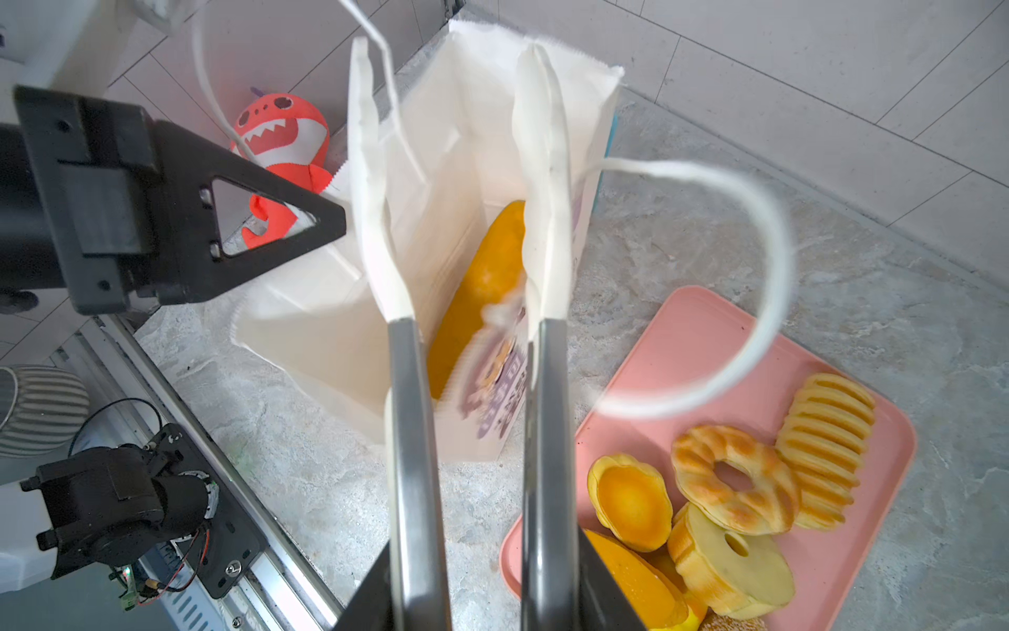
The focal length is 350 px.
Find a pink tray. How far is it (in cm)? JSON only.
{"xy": [709, 327], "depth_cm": 41.2}
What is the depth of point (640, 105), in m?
0.511
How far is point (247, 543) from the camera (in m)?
0.396
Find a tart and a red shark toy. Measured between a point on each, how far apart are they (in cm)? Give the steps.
Tart: at (630, 499), depth ≈ 33.0 cm
Red shark toy: at (280, 136), depth ≈ 45.1 cm
Offset across the image ≈ 54.9 cm
Depth offset = 45.1 − 33.0 = 12.1 cm
Total distance = √(offset across the image² + depth offset²) = √(54.9² + 12.1²) = 56.2 cm
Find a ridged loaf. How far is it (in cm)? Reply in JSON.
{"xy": [826, 431], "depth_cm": 33.9}
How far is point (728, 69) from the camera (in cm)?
44.1
